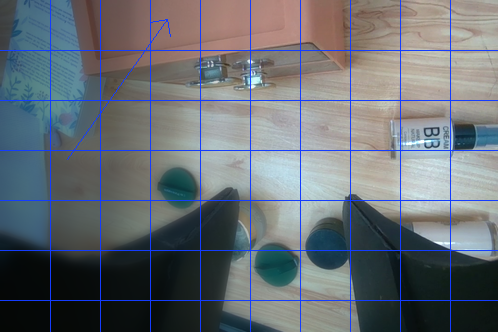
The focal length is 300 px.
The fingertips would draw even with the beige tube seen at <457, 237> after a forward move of 38 mm.
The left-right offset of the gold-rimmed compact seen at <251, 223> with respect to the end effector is 41 mm to the left.
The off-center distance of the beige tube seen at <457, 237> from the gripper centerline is 151 mm to the right.
